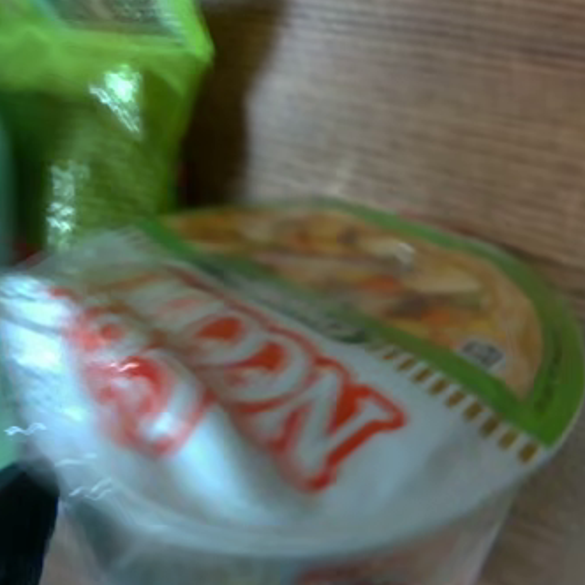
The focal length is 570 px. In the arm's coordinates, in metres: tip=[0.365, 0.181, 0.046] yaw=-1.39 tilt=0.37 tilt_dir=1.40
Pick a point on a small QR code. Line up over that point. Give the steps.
Small QR code: at (480, 351)
Where the gripper would land: (409, 349)
Offset right in the image: about 0.022 m
Offset up in the image: about 0.024 m
Image right, in the arm's axes = (cos(yaw), sin(yaw)) = (cos(-1.39), sin(-1.39)) = (0.180, -0.984)
Image up, in the arm's axes = (-sin(yaw), cos(yaw)) = (0.984, 0.180)
Move = offset right * image right + offset up * image up = 0.022 * (0.180, -0.984) + 0.024 * (0.984, 0.180) = (0.028, -0.017) m
Target = tip + move = (0.365, 0.181) + (0.028, -0.017) = (0.393, 0.164) m
Length of the move = sqrt(0.028^2 + (-0.017)^2) = 0.033 m
Already lined up (within 0.02 m)? 0.033 >= 0.02, so no
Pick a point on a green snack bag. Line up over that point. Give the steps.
Green snack bag: at (80, 32)
Where the gripper would land: (409, 349)
Offset right in the image: about -0.076 m
Offset up in the image: about 0.076 m
Image right, in the arm's axes = (cos(yaw), sin(yaw)) = (cos(-1.39), sin(-1.39)) = (0.180, -0.984)
Image up, in the arm's axes = (-sin(yaw), cos(yaw)) = (0.984, 0.180)
Move = offset right * image right + offset up * image up = -0.076 * (0.180, -0.984) + 0.076 * (0.984, 0.180) = (0.061, 0.088) m
Target = tip + move = (0.365, 0.181) + (0.061, 0.088) = (0.426, 0.269) m
Length of the move = sqrt(0.061^2 + 0.088^2) = 0.107 m
Already lined up (within 0.02 m)? 0.107 >= 0.02, so no
